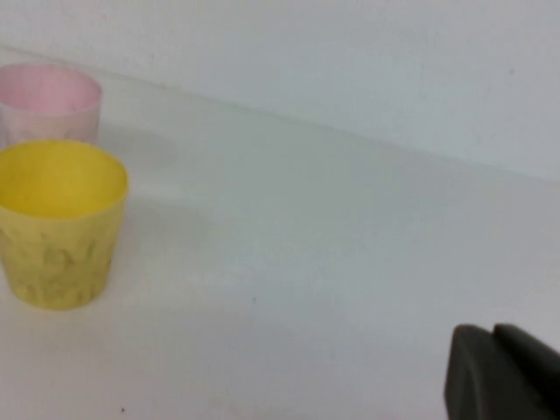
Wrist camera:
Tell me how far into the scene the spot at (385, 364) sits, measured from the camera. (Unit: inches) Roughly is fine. Maybe 15 inches.
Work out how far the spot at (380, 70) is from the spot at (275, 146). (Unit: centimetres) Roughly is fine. Looks like 14 centimetres.
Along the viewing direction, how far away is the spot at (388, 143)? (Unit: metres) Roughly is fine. Its depth is about 0.64 metres.
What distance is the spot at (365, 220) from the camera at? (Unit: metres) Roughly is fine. Around 0.51 metres.
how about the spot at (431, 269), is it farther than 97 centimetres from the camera No
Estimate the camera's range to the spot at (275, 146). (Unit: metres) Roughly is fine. About 0.57 metres from the camera.
